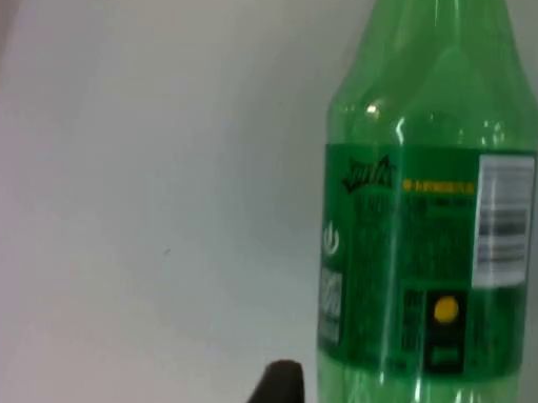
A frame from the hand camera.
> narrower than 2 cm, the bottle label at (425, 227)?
no
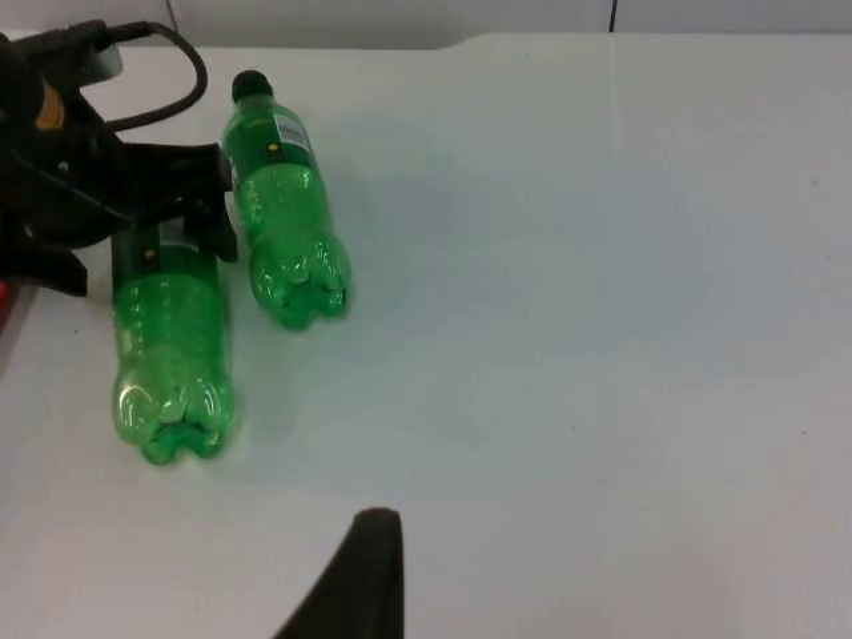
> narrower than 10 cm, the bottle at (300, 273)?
yes
